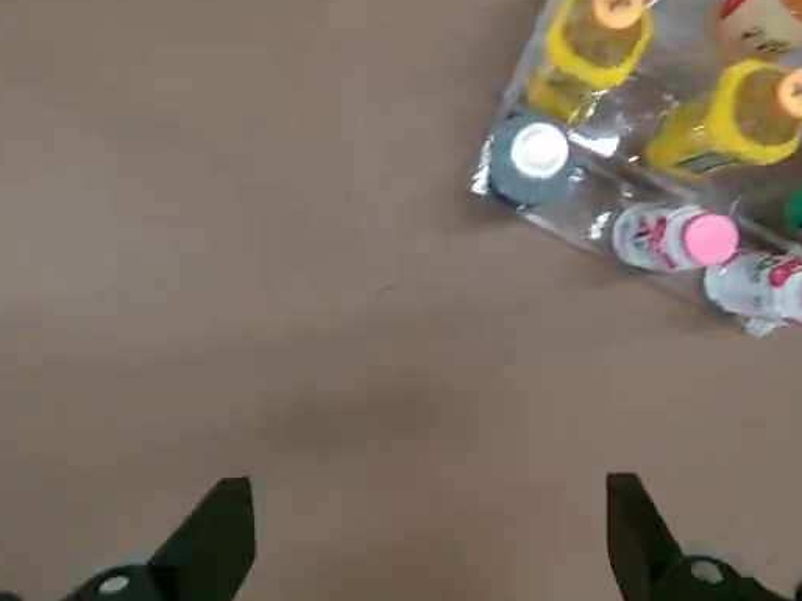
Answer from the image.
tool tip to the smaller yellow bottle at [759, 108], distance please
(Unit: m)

0.320

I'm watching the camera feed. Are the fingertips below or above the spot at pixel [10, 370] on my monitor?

below

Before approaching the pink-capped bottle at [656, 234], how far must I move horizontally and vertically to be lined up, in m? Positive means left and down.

-0.165, -0.041

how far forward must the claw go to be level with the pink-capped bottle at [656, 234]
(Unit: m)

0.361

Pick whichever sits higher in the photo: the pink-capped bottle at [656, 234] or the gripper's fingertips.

the pink-capped bottle at [656, 234]

